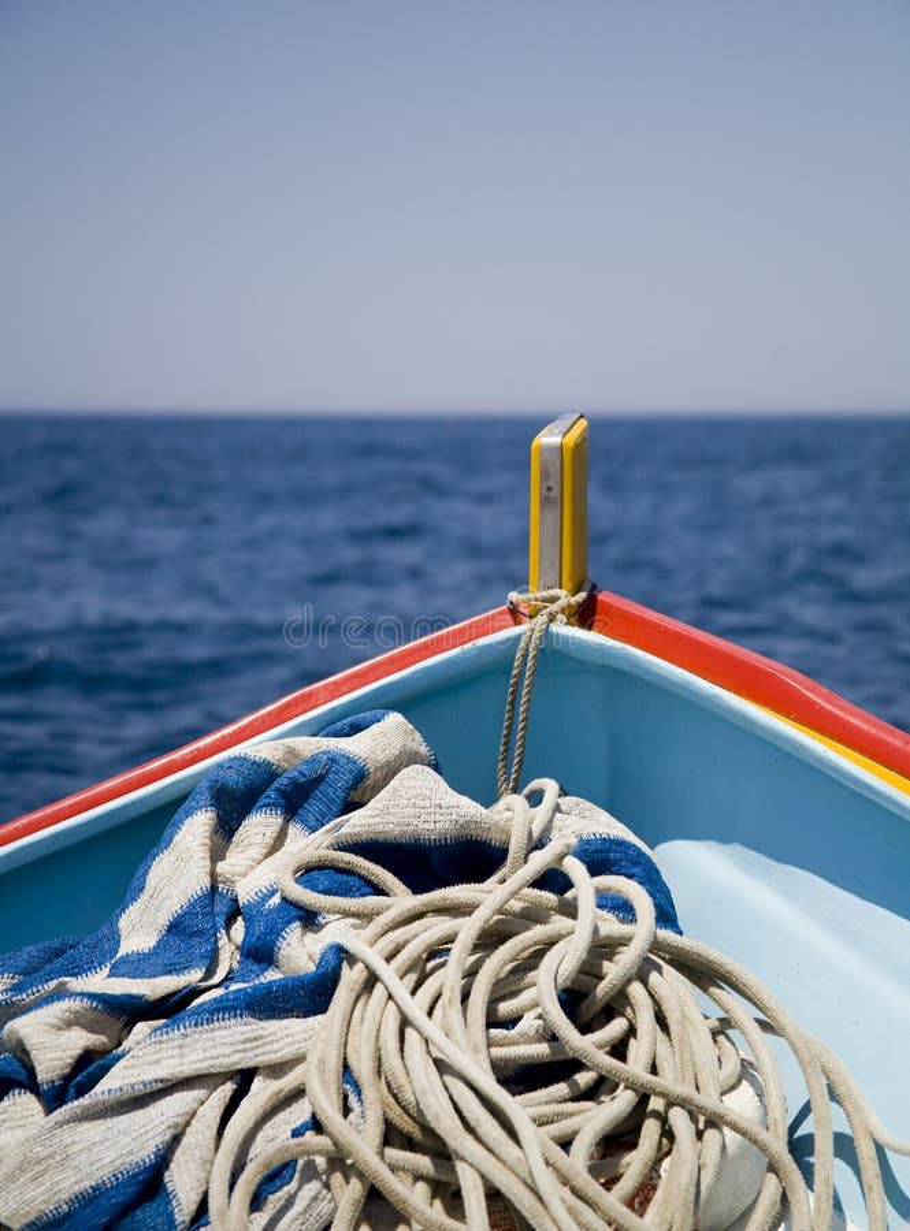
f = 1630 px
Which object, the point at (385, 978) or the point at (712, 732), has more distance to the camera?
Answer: Probably the point at (712, 732).
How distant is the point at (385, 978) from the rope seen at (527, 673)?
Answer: Roughly 0.73 metres.
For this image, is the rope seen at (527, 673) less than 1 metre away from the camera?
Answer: No
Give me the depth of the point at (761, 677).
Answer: Looks like 2.31 metres.
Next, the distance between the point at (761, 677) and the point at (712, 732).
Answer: It comes to 0.12 metres.
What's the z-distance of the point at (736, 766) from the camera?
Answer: I'd say 2.34 metres.
